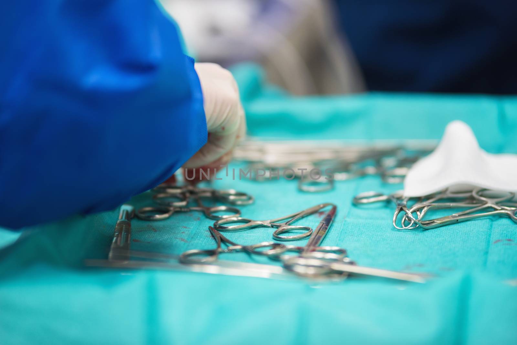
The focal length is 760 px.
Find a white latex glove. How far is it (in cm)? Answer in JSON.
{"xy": [219, 117], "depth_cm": 71.0}
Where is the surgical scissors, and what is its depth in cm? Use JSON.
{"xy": [273, 224], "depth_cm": 69.1}
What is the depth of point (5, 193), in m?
0.568
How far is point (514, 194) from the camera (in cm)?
70.8
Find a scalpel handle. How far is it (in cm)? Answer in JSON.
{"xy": [122, 235], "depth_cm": 66.1}
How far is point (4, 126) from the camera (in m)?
0.552
